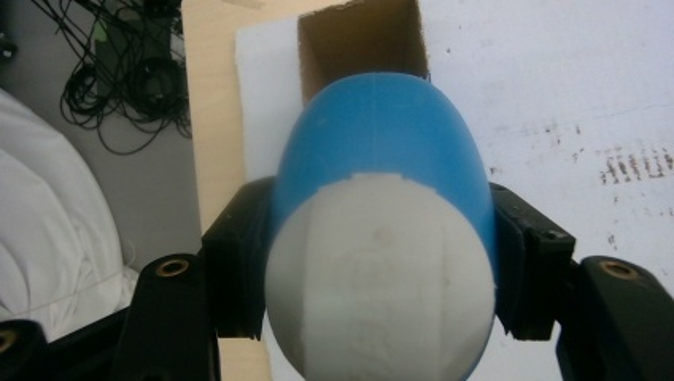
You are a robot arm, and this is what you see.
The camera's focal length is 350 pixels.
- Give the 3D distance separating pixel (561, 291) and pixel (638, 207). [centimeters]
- Close to 40.4 cm.
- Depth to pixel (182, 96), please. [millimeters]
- 1159 mm, roughly.
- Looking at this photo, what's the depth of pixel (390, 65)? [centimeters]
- I'd estimate 37.4 cm.
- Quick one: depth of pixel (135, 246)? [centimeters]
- It's about 120.6 cm away.
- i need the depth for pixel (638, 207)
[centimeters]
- The camera is 37.0 cm from pixel (638, 207).
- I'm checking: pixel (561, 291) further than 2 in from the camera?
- yes
